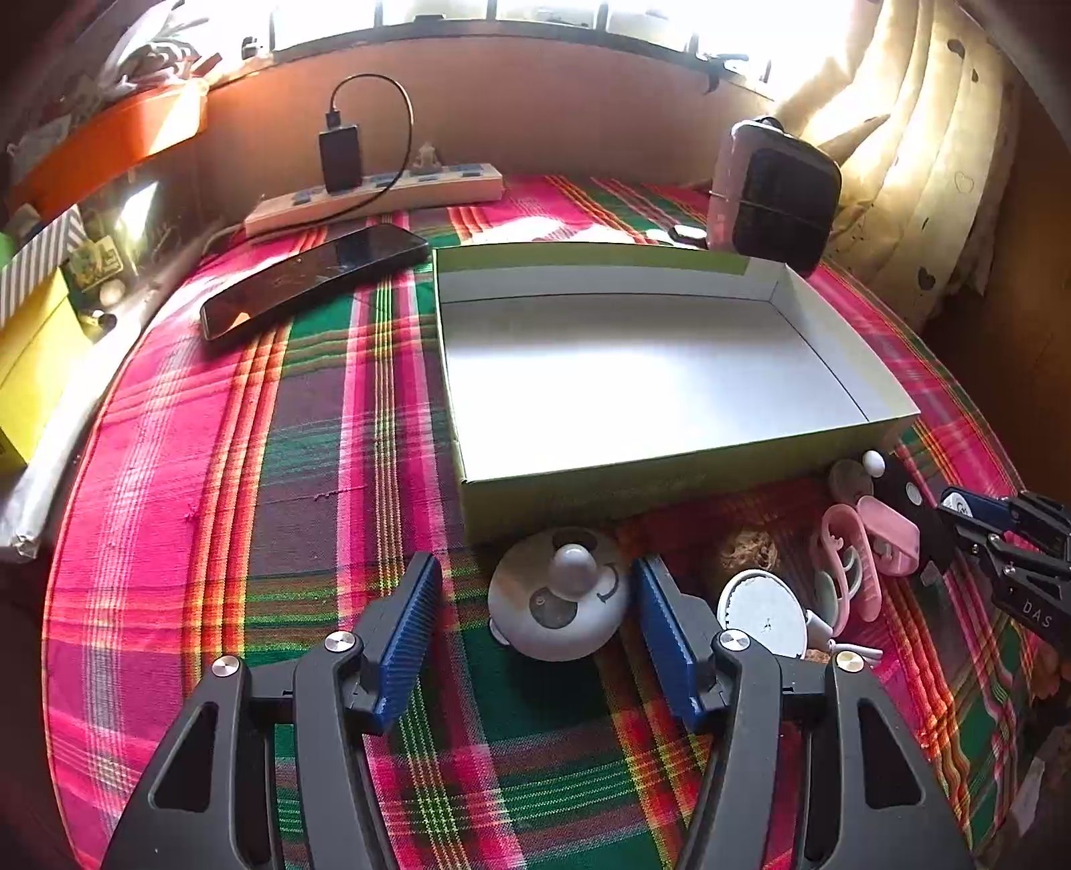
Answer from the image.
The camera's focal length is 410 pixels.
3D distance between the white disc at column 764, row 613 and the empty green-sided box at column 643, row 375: 127 millimeters
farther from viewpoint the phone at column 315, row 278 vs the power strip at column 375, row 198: the power strip
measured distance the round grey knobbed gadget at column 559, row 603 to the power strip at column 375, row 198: 368 millimeters
